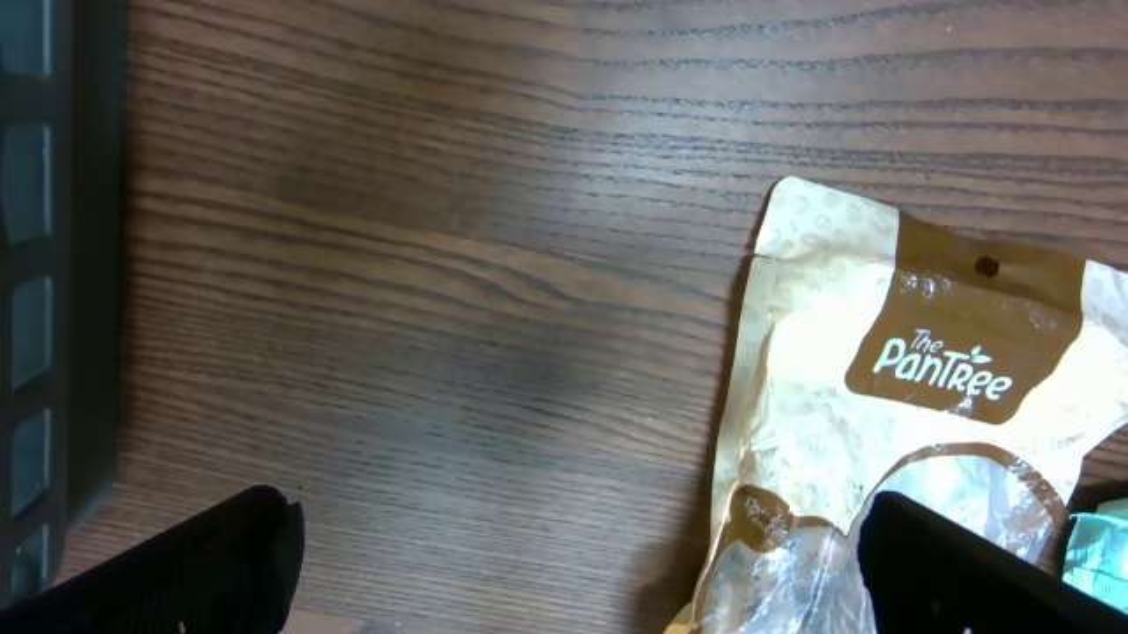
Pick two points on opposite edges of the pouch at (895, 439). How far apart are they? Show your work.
Physical span: about 13.6 cm
Edge pixels: (724, 403), (1078, 479)
Span in the image = sqrt((1078 - 724)^2 + (479 - 403)^2) = 362 px
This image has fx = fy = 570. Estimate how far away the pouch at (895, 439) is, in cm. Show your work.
Depth = focal length * physical span / span in the image = 570 * 13.6 / 362 = 21.4 cm
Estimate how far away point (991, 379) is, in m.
0.197
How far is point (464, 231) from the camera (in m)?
0.188
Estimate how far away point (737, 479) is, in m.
0.197
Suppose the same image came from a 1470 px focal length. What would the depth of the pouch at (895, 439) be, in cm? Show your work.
Depth = focal length * physical span / span in the image = 1470 * 13.6 / 362 = 55.2 cm
